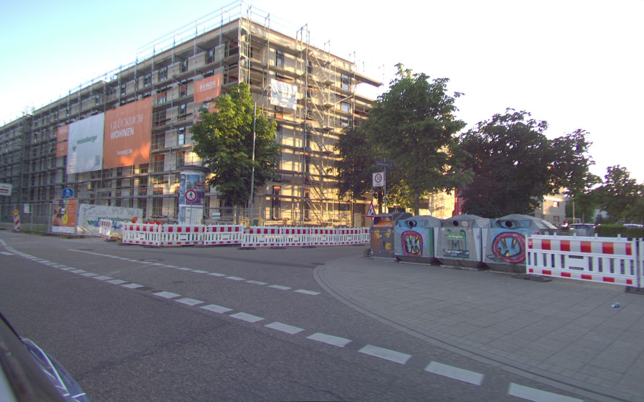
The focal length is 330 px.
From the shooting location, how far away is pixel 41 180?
4829 centimetres

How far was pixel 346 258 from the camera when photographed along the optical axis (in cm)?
1445

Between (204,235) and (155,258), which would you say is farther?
(204,235)

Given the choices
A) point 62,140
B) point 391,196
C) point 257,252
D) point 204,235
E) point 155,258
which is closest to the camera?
point 155,258

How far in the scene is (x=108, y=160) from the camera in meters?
34.7

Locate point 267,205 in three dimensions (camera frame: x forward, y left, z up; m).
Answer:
(27.08, 4.02, -0.42)

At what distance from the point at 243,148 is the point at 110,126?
23700mm

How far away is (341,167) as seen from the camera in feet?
93.8

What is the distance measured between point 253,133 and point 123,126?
21.0 meters

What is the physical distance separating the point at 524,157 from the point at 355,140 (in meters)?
13.4

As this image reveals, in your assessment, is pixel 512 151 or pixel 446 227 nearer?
pixel 446 227

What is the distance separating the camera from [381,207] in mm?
28472

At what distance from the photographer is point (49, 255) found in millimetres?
12219

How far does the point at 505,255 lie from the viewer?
9124 mm

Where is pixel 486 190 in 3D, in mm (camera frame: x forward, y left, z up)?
(18222, -9241, 516)

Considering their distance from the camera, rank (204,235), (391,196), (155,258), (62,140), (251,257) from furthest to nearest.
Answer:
1. (62,140)
2. (391,196)
3. (204,235)
4. (251,257)
5. (155,258)

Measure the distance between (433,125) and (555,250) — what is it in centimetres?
573

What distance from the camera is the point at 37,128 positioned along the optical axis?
5003 cm

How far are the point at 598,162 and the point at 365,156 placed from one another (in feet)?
47.9

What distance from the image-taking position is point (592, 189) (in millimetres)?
29075

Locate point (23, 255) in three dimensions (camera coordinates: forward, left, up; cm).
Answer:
(1211, 1062, -195)

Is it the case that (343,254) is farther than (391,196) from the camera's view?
No

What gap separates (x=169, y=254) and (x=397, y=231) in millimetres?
8855
